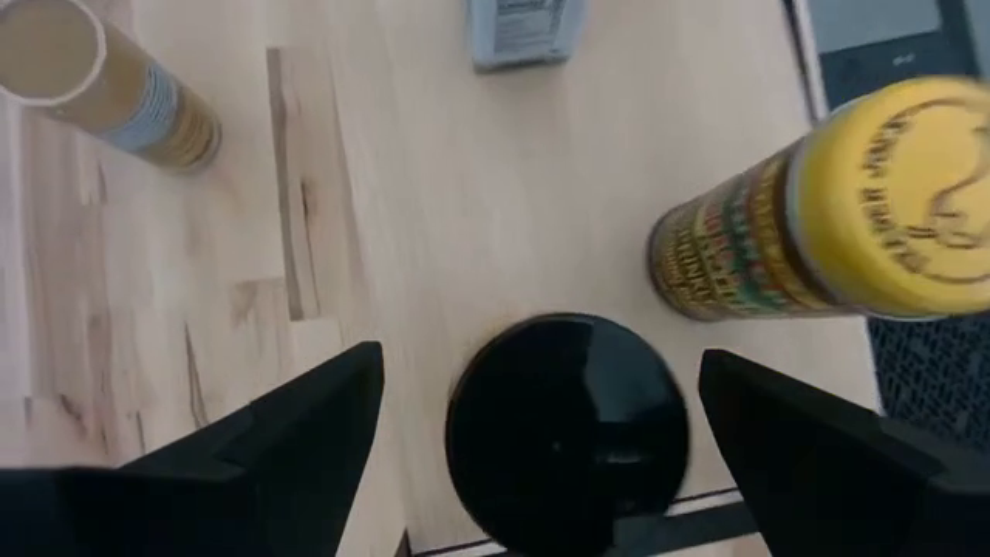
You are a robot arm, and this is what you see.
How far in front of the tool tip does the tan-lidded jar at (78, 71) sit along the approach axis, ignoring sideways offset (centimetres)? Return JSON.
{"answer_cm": 16.4}
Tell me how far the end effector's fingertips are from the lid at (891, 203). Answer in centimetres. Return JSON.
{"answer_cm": 7.6}
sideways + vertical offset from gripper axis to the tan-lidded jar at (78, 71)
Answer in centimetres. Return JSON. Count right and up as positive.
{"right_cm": -21.3, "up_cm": 6.7}
